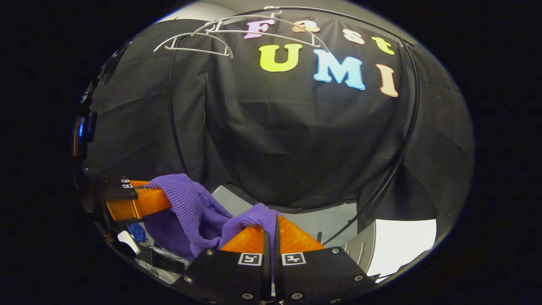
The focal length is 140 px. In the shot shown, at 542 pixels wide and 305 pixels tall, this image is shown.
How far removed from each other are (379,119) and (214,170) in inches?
54.82

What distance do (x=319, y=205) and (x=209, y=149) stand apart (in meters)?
1.128

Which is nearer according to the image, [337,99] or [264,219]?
[264,219]

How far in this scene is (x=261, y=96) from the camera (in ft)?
2.656

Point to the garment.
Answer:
(194, 207)

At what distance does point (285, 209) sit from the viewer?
1135 mm

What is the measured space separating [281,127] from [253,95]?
0.313 metres

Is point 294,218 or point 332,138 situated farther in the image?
point 294,218

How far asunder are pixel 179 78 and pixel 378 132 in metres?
1.482

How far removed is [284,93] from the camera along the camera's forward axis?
2.523ft

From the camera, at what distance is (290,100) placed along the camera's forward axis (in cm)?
77.4

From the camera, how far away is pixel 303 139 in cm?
84.3

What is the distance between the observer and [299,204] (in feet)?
3.700

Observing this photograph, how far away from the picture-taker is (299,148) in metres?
0.876

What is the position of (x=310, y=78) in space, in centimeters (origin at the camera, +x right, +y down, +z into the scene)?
(23.8, -54.2, 69.5)

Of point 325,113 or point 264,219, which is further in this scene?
point 325,113

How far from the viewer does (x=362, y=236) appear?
0.396 m

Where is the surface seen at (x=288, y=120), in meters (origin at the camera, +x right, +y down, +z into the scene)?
(0.102, -0.246, 0.816)
